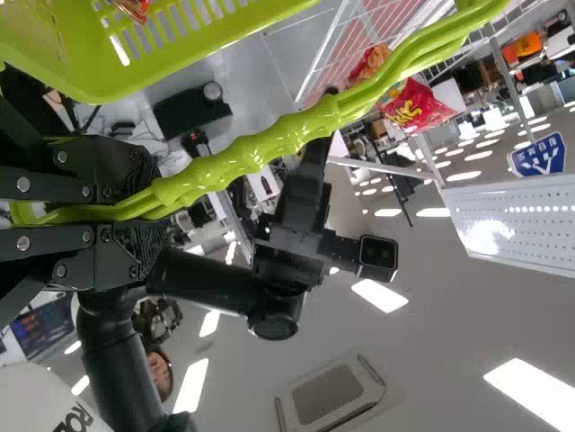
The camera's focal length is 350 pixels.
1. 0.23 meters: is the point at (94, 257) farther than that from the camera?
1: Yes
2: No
2
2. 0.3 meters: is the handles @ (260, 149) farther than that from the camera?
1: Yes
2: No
2
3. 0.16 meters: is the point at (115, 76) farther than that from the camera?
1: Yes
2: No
1
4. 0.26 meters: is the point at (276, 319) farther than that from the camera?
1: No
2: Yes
2
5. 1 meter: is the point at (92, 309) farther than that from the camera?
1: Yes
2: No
2
